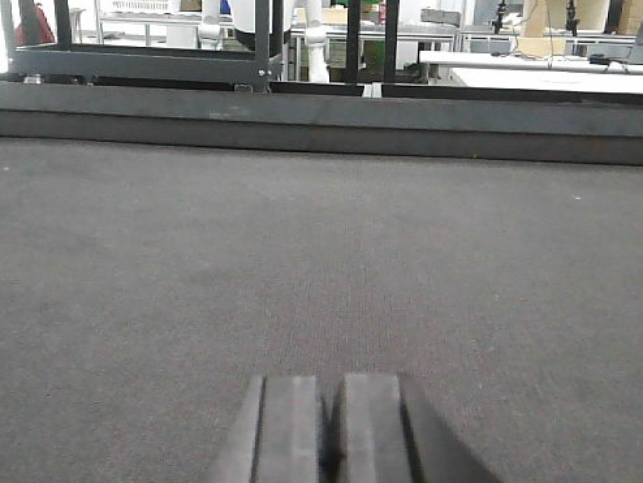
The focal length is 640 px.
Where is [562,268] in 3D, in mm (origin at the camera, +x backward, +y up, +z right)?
(-566, -24, 212)

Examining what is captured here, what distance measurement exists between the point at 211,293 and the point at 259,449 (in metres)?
0.422

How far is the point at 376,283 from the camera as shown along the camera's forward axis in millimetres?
531

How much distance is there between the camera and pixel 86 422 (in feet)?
1.152

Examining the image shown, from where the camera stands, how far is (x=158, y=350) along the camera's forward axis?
1.387 ft

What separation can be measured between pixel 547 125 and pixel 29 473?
781 millimetres

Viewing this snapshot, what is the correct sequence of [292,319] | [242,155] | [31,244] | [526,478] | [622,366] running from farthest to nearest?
[242,155] → [31,244] → [292,319] → [622,366] → [526,478]

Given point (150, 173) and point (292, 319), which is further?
point (150, 173)

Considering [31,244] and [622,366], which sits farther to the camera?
[31,244]

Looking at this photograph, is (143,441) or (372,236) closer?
(143,441)

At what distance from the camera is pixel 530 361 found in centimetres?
42.1

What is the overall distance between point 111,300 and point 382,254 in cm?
23.9

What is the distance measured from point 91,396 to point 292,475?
0.320m

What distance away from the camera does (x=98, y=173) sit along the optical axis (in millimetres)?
805

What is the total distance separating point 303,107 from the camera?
91.3cm

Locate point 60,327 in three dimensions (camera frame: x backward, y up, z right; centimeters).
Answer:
(-44.7, -6.0, -18.0)

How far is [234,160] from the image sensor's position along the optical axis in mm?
886

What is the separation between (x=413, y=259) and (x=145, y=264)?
236 millimetres

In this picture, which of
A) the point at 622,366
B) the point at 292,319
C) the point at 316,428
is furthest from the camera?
the point at 292,319

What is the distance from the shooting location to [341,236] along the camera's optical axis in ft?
2.070

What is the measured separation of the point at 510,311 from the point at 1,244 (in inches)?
17.37

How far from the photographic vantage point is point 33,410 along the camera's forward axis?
359 mm

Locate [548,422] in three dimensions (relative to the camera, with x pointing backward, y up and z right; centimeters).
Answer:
(-36.2, -10.2, 12.7)
